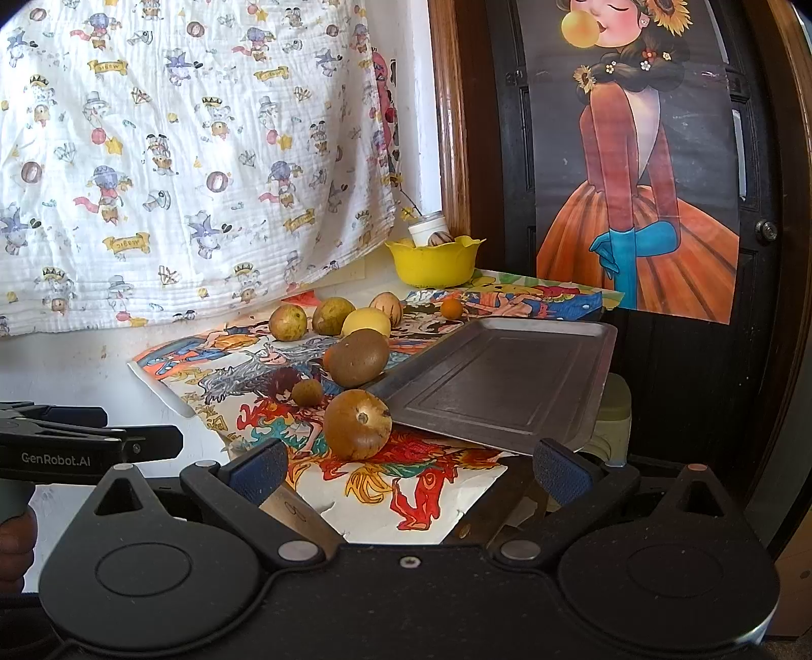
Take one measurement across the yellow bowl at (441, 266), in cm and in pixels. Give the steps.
True size ≈ 16.6 cm
Edges: (396, 266), (475, 260)
Size in pixels = sqrt((475 - 396)^2 + (266 - 260)^2) = 79 px
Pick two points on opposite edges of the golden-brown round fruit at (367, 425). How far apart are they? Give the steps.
True size ≈ 4.7 cm
Edges: (324, 425), (392, 425)
Size in pixels = 392 - 324 = 68 px
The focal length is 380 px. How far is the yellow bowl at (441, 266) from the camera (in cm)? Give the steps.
Distance from the camera = focal length * true size / size in pixels = 380 * 16.6 / 79 = 79.8 cm
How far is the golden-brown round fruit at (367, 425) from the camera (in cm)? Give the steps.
Distance from the camera = focal length * true size / size in pixels = 380 * 4.7 / 68 = 26.3 cm
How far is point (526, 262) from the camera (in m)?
1.058
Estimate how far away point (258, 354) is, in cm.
45.8
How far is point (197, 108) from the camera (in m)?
0.432
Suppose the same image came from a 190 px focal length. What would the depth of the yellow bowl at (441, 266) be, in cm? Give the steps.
Distance from the camera = focal length * true size / size in pixels = 190 * 16.6 / 79 = 39.9 cm
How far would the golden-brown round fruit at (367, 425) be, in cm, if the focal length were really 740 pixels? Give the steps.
Distance from the camera = focal length * true size / size in pixels = 740 * 4.7 / 68 = 51.1 cm
